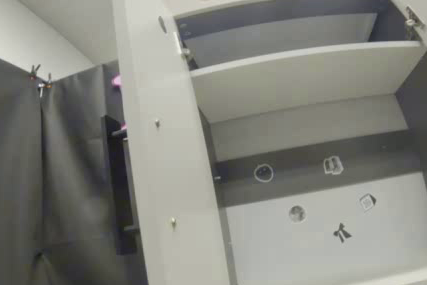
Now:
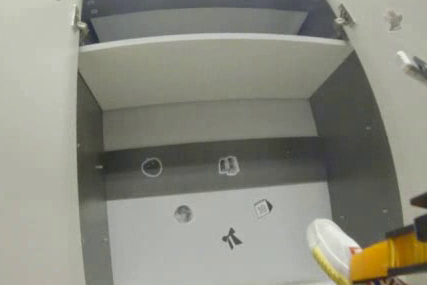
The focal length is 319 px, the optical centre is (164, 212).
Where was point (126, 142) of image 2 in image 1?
[236, 152]
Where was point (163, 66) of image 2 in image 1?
[264, 81]
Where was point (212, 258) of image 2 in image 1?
[326, 252]
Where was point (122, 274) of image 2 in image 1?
[245, 273]
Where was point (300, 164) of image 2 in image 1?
[396, 157]
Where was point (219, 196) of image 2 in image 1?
[327, 194]
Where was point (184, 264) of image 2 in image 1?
[303, 260]
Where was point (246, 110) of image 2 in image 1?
[341, 111]
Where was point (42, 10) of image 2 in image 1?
[159, 48]
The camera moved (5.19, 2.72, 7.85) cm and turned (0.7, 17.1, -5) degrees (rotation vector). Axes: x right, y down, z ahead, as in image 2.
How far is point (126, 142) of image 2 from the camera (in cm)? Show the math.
Match in image 1: (236, 152)
Lens distortion: too large to triangulate
Depth by eye ≈ 68.9 cm
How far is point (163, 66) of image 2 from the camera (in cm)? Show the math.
Match in image 1: (264, 81)
Lens distortion: too large to triangulate
Depth by eye ≈ 55.2 cm
